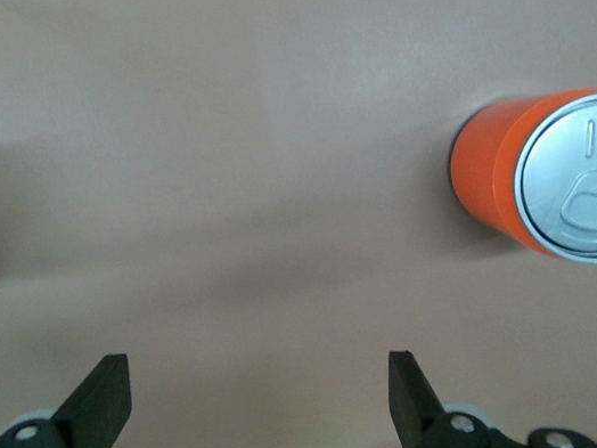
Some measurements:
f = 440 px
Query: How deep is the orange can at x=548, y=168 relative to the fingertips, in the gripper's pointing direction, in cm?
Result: 26.2 cm or so.
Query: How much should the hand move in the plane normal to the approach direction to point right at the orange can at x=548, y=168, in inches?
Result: It's 10.3 in right and 2.3 in up in the gripper's frame.
